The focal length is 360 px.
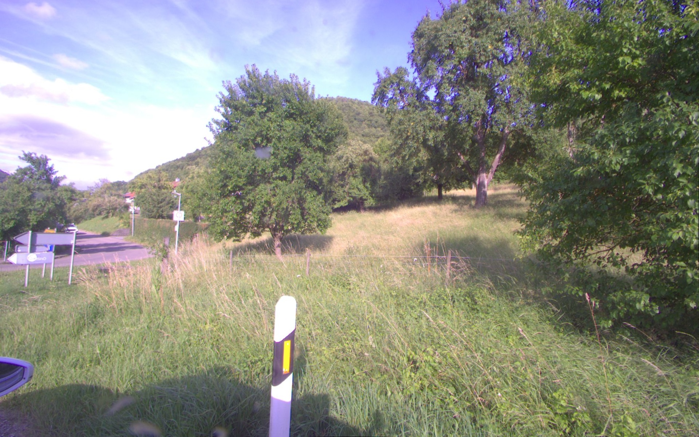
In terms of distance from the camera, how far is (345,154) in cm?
3824

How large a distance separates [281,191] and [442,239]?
27.0ft

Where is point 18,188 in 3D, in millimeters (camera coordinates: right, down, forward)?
(-20145, -2118, 21730)

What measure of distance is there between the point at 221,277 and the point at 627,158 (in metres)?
8.01

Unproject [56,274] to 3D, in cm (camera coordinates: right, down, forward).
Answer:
(-1040, 168, 1266)

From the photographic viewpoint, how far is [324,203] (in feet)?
48.0

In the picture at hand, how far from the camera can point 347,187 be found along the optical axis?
36.2 m

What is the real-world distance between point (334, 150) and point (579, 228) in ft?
36.7

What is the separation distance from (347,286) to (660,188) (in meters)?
5.40

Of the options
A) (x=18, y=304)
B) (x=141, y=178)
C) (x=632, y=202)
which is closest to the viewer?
(x=632, y=202)

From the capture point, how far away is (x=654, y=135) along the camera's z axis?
3307 mm

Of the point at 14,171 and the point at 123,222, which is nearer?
the point at 14,171

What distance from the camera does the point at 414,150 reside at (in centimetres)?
2410

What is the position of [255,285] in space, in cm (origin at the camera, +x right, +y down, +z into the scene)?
(-187, 114, 708)

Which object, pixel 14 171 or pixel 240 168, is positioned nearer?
pixel 240 168

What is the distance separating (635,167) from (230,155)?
12.6 m

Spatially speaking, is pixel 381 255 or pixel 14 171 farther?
pixel 14 171

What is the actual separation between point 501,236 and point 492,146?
13.8 m

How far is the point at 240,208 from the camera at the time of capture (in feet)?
44.0

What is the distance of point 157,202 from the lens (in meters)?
46.8

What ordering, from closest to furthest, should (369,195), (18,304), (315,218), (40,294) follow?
(18,304)
(40,294)
(315,218)
(369,195)

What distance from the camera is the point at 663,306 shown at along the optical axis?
431cm

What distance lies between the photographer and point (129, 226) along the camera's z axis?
53239mm
